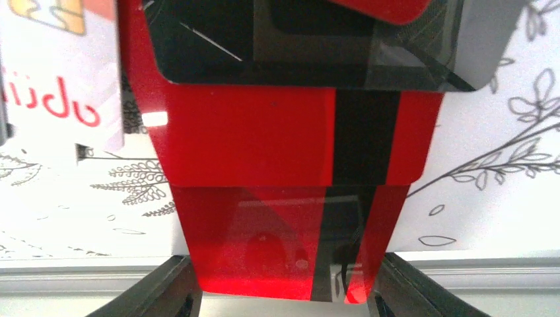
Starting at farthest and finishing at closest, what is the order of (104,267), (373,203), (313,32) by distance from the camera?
(104,267) > (373,203) > (313,32)

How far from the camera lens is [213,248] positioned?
7.7 centimetres

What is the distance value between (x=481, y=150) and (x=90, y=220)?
0.319 feet

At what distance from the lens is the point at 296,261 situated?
0.078 meters

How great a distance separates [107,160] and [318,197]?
0.049 meters

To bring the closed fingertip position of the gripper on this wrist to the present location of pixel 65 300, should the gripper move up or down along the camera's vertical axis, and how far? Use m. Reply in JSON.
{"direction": "down", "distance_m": 0.021}

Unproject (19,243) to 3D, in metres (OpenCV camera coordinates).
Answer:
(-0.081, 0.026, 0.087)

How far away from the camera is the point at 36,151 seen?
6.3 cm

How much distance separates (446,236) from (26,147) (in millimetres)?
101

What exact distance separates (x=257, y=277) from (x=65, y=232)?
5.8cm

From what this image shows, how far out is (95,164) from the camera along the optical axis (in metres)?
0.066

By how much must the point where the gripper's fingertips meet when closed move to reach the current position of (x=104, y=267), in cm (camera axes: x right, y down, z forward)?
(-6.5, 0.4, 0.4)

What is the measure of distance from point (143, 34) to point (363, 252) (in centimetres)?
6.8

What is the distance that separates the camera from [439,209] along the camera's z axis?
0.066 metres

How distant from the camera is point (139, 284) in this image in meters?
0.066

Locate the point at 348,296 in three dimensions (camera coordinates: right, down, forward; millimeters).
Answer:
(21, 42, 88)

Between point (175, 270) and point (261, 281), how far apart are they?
2.6cm

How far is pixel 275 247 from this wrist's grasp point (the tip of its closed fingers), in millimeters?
24

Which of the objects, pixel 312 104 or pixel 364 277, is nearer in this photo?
pixel 312 104

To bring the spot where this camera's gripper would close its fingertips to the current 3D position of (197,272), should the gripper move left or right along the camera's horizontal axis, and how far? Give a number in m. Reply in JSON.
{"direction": "left", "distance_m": 0.024}

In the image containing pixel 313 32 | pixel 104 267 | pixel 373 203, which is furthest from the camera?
pixel 104 267

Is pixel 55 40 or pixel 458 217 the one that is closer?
pixel 55 40

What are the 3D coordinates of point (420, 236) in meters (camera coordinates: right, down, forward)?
(0.036, 0.019, 0.072)

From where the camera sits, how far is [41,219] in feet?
0.260

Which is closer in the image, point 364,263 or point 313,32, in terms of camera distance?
point 313,32

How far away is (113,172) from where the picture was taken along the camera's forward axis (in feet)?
0.218

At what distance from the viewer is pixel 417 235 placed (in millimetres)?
72
